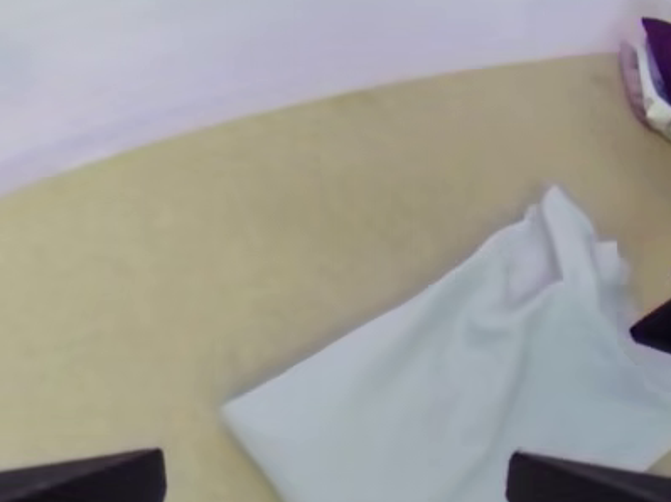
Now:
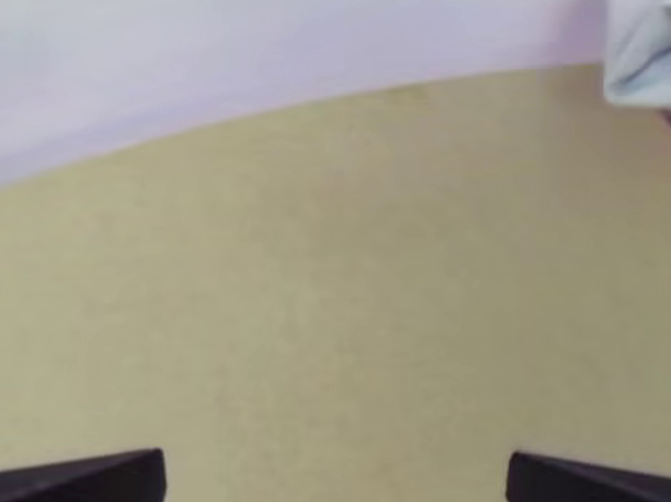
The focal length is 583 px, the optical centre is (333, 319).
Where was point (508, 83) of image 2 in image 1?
[463, 84]
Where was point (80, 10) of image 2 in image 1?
[11, 31]
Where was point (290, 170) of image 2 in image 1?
[232, 189]
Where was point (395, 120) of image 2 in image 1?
[343, 129]
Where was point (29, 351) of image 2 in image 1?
out of view
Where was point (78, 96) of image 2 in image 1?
[16, 119]
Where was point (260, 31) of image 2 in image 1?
[201, 41]
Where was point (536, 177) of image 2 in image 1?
[494, 183]
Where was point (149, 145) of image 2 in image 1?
[86, 168]
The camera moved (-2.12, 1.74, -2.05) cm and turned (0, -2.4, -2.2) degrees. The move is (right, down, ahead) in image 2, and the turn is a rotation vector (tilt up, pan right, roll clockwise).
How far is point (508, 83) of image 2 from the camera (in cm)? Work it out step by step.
Same point in image 1: (463, 84)
Lens distortion: too large to triangulate
Estimated depth ≈ 54.9 cm
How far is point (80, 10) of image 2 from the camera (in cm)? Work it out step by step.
Same point in image 1: (11, 31)
Lens distortion: too large to triangulate
Estimated depth ≈ 39.8 cm
